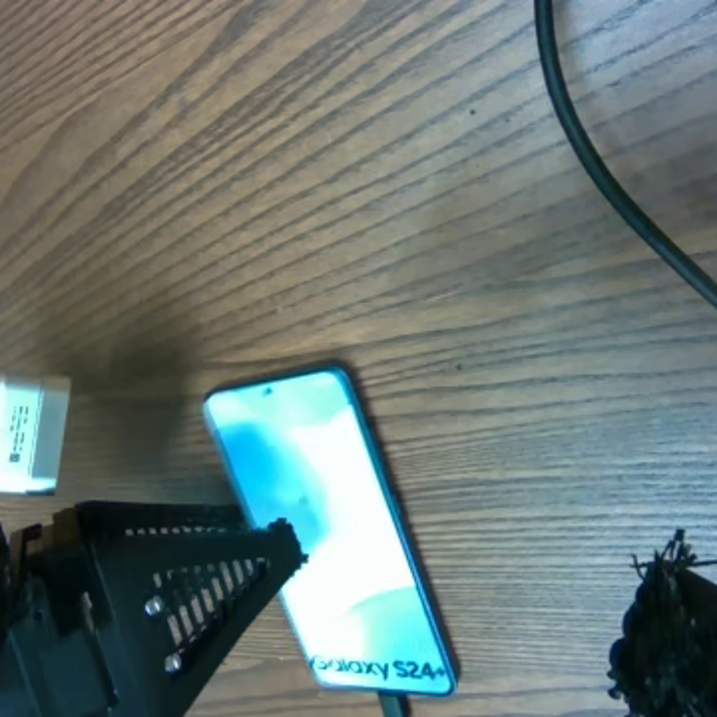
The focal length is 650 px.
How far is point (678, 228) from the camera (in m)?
0.191
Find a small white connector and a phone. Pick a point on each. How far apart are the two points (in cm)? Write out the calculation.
Small white connector: at (32, 399), depth ≈ 22.2 cm
Phone: at (287, 425), depth ≈ 27.1 cm
Offset in the image plane ≈ 8.6 cm
Depth offset = 27.1 − 22.2 = 4.9 cm
Distance = √(offset in the image plane² + depth offset²) = √(8.6² + 4.9²) = 9.9 cm
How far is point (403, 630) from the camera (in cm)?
28.0
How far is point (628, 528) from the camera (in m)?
0.229
